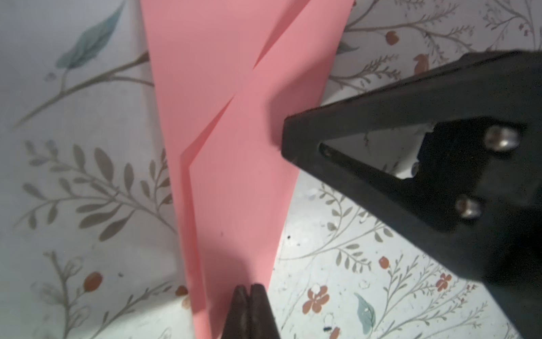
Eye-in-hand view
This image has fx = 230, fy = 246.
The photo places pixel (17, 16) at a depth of 2.4 inches.
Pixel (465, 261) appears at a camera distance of 3.2 inches.
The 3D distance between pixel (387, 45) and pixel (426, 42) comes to 1.0 inches.
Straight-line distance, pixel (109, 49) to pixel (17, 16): 1.0 inches.
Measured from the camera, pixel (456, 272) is 3.3 inches away.
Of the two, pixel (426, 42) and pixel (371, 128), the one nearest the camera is pixel (371, 128).
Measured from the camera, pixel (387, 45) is 4.6 inches away.
